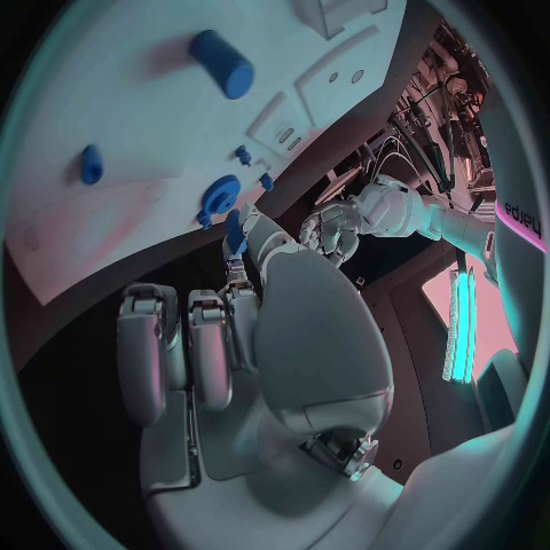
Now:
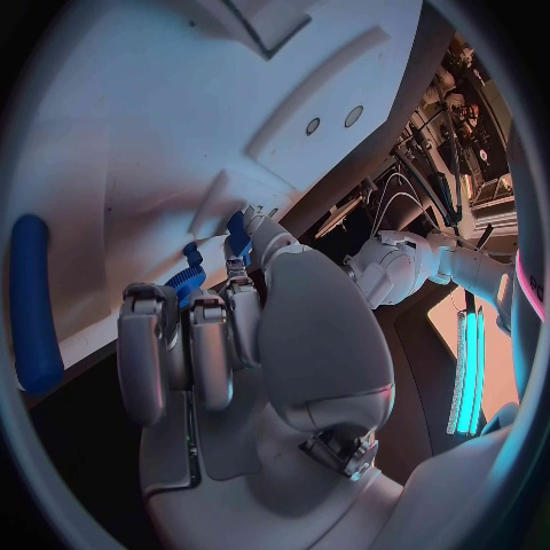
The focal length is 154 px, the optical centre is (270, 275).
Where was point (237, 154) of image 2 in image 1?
[291, 83]
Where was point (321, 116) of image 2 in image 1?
[338, 71]
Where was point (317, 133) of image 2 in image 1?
[336, 82]
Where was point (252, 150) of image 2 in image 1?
[298, 83]
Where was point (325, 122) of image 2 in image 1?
[340, 76]
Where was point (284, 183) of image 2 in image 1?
[308, 118]
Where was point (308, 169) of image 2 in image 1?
[324, 110]
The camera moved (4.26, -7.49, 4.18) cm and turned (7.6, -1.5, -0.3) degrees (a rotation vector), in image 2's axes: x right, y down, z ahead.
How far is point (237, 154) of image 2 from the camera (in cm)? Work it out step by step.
Same point in image 1: (291, 83)
Lens distortion: too large to triangulate
Estimated depth ≈ 8.0 cm
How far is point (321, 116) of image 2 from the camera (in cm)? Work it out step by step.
Same point in image 1: (338, 71)
Lens distortion: too large to triangulate
Estimated depth ≈ 8.0 cm
